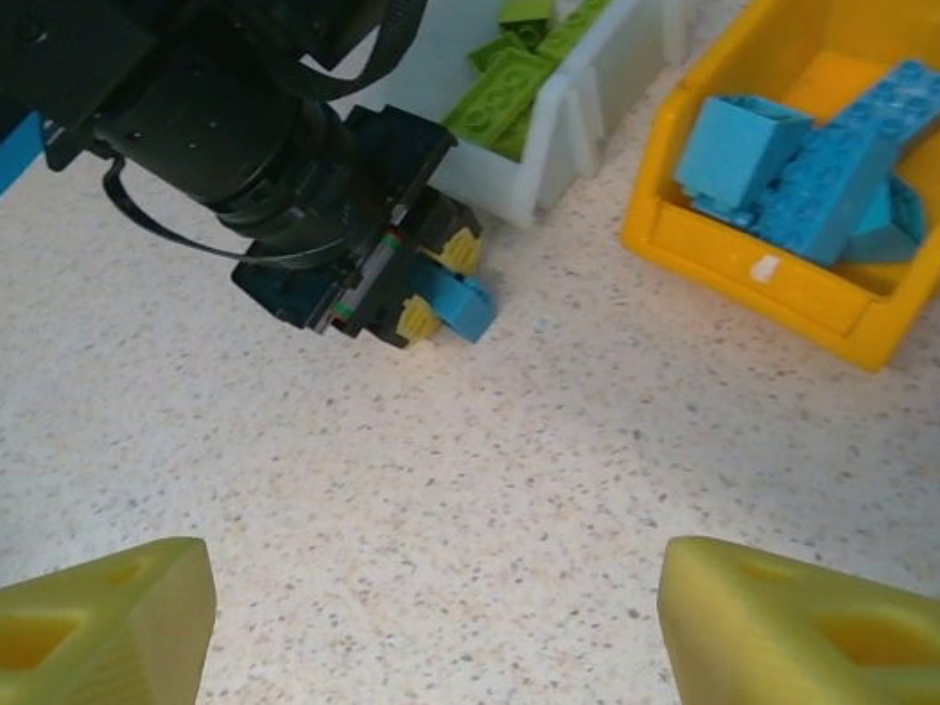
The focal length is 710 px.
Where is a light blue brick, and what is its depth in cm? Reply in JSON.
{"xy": [747, 135], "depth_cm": 28.7}
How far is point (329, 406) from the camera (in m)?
0.369
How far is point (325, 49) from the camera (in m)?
0.211
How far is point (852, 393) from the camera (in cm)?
29.0
